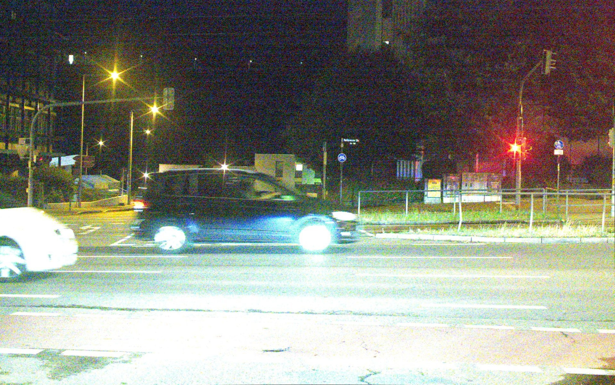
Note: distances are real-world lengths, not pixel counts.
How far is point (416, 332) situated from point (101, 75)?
59.2 metres

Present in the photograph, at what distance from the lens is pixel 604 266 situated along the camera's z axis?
1901 cm

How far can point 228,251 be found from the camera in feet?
70.8

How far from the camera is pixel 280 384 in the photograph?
8292mm

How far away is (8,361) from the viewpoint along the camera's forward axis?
9045mm

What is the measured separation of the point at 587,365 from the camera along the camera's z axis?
942cm

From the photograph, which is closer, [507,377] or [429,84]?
[507,377]

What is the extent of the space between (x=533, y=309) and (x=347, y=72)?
4672 cm

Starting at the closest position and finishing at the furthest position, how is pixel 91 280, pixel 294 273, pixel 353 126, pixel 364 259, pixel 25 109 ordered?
pixel 91 280, pixel 294 273, pixel 364 259, pixel 353 126, pixel 25 109

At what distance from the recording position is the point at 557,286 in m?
16.0

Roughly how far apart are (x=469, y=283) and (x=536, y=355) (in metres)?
6.08

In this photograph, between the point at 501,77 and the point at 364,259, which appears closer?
the point at 364,259

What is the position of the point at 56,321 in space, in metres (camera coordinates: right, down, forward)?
(-2.60, 1.38, 11.45)

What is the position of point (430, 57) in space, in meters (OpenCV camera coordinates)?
(7.21, -7.47, 63.30)

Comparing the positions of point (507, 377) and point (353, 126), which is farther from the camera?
point (353, 126)

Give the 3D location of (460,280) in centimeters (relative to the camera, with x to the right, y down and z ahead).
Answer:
(235, 138, 1666)

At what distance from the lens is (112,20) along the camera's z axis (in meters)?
27.9

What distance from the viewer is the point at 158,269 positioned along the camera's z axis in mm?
17662

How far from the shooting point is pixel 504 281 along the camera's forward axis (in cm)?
1646

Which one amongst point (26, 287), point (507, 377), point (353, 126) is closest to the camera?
point (507, 377)

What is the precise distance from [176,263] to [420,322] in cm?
787

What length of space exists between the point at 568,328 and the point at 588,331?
0.93 ft

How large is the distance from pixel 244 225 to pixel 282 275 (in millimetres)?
4143
